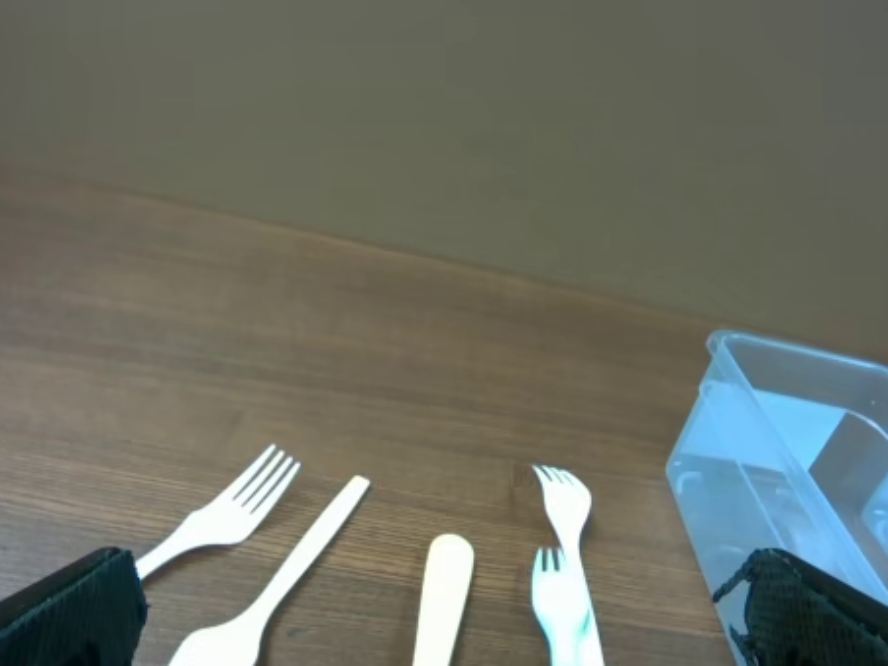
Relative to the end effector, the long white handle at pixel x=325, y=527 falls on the left.
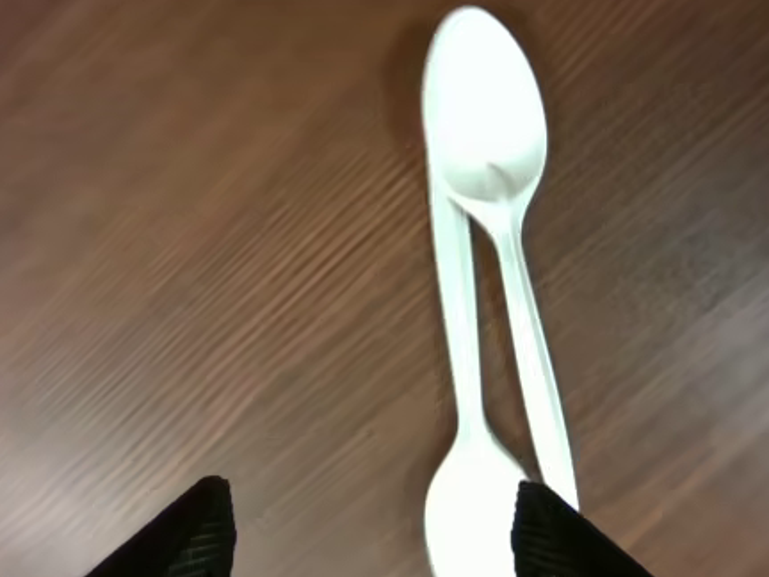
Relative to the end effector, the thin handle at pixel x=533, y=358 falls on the right.
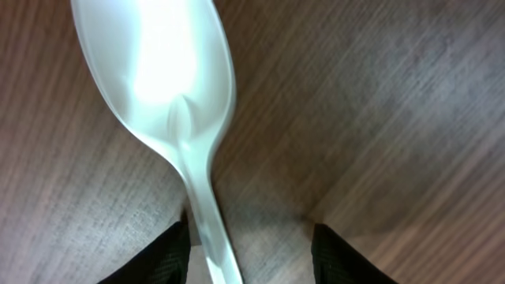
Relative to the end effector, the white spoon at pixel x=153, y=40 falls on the left.
